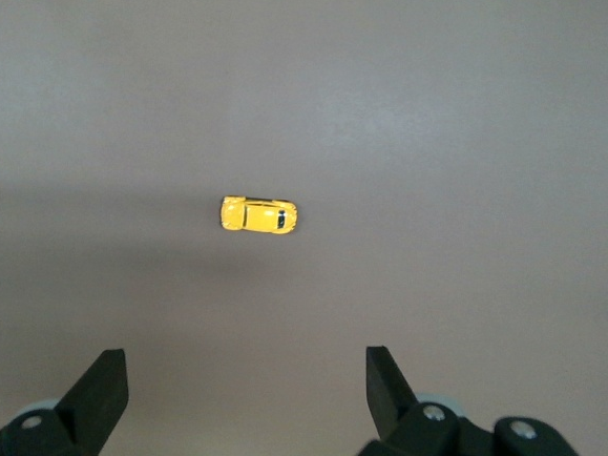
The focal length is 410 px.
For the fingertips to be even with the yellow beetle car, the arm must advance 38.6 cm.
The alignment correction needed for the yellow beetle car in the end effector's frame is 2.8 cm to the left and 0.4 cm up.
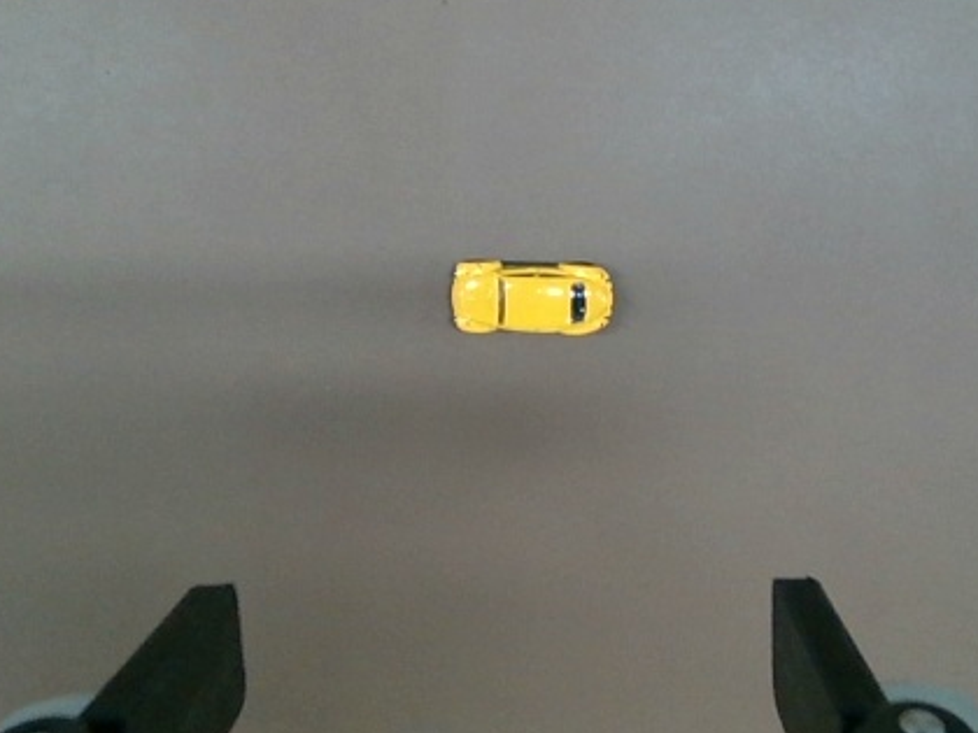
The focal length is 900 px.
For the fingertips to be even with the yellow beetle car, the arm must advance 40.9 cm.
